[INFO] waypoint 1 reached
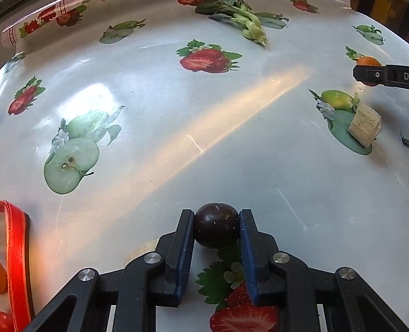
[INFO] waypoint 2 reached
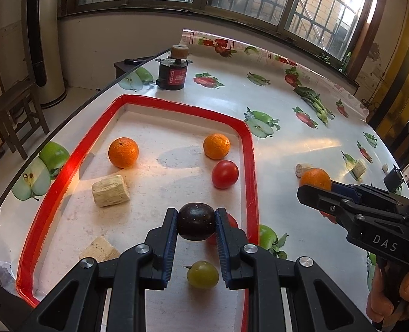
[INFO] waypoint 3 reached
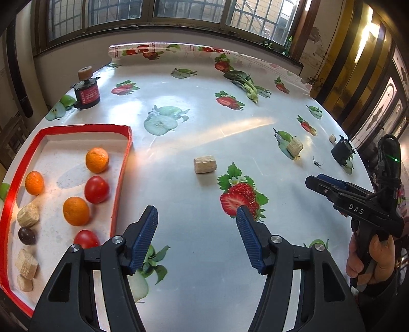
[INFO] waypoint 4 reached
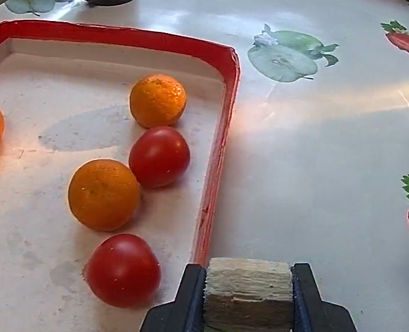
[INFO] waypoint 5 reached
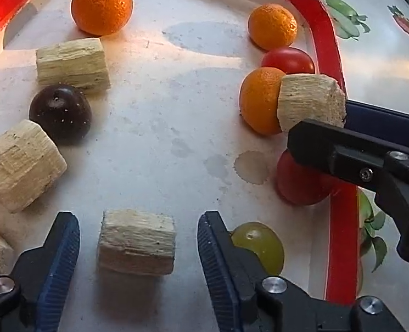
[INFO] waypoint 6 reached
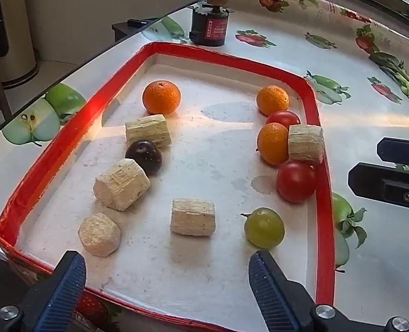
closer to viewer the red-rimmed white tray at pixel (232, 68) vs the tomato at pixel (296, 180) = the tomato
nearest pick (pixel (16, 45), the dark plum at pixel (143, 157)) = the dark plum at pixel (143, 157)
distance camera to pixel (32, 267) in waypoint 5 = 82 millimeters
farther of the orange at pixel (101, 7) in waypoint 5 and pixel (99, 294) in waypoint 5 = the orange at pixel (101, 7) in waypoint 5
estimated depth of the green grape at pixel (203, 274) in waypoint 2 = 134 millimeters
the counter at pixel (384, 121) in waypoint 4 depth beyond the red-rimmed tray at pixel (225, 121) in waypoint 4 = 51 millimeters
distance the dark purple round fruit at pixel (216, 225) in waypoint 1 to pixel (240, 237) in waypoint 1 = 15 millimeters
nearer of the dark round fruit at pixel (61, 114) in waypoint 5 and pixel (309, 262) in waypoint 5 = the dark round fruit at pixel (61, 114) in waypoint 5
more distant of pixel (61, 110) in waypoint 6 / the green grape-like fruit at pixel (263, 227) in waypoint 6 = pixel (61, 110) in waypoint 6
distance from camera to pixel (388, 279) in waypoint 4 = 180 millimeters
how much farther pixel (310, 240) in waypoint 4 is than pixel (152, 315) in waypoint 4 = 100 millimeters
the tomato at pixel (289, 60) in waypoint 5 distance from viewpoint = 191 millimeters
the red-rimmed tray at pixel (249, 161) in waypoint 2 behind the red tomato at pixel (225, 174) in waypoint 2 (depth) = 32 millimeters
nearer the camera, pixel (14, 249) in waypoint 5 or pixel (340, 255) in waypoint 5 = pixel (14, 249) in waypoint 5
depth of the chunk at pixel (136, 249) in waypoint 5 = 113 millimeters
